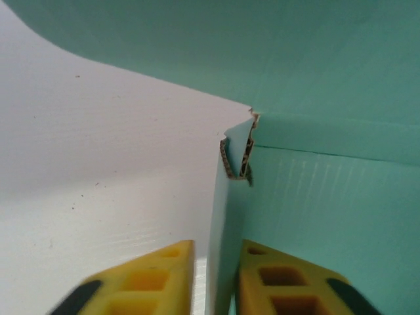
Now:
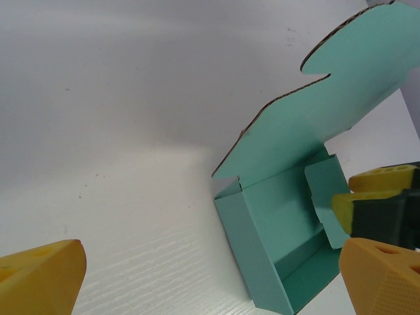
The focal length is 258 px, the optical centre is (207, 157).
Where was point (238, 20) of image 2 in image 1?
out of view
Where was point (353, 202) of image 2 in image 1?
moved
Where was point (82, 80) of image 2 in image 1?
[98, 63]
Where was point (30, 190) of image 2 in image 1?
[19, 193]
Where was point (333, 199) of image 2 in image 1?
moved
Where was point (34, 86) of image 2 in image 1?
[40, 71]
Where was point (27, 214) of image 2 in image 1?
[12, 219]
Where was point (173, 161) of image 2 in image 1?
[200, 173]
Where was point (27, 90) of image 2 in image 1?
[32, 75]
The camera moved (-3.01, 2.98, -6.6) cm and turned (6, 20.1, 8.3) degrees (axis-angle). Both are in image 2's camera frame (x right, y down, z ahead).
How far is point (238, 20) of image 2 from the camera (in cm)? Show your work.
Match in image 1: out of view, so can't triangulate
Depth ≈ 32.1 cm
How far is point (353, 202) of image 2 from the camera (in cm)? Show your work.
Match in image 1: it moved, so can't triangulate
Depth ≈ 20.5 cm
